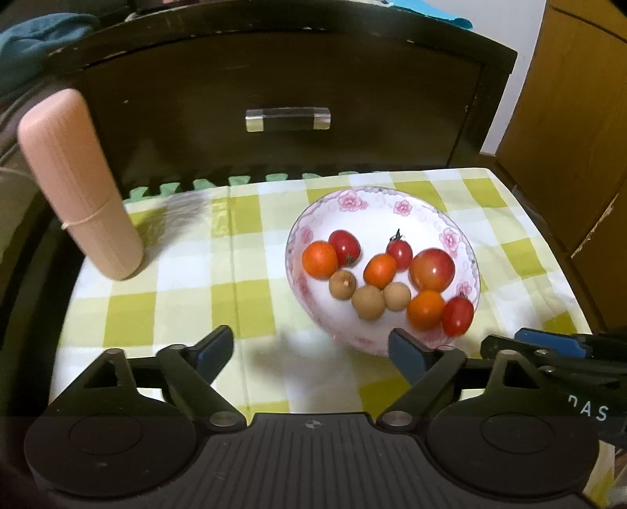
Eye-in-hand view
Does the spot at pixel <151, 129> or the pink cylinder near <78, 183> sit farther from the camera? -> the spot at pixel <151, 129>
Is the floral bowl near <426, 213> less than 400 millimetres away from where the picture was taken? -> yes
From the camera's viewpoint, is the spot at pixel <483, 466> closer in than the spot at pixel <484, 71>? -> yes
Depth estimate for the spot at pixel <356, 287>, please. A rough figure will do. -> 247 millimetres
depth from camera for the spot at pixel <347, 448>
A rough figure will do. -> 51 millimetres
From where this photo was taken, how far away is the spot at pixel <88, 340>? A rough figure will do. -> 211 millimetres
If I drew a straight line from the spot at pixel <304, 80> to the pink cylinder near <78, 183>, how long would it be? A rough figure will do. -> 233 millimetres
